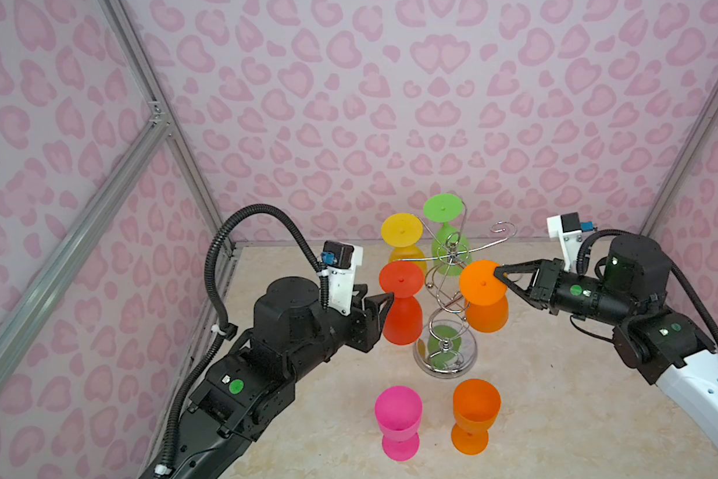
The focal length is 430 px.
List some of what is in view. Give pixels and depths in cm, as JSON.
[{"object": "pink wine glass", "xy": [398, 409], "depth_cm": 82.7}]
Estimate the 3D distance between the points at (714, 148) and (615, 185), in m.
0.22
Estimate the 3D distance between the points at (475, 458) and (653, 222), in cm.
81.2
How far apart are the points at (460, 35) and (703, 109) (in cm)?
56.7
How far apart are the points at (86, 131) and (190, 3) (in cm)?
30.1
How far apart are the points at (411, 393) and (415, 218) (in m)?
0.32
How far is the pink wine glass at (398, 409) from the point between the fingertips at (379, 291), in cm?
28.2
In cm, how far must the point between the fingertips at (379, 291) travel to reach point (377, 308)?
8.3
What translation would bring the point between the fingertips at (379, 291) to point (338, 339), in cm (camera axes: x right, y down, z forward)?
-4.3, 5.8, -10.9
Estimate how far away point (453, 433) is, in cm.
88.3
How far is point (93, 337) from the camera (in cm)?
77.6
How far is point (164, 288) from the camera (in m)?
0.99
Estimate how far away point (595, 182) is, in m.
1.12
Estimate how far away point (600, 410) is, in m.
0.92
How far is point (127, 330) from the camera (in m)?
0.86
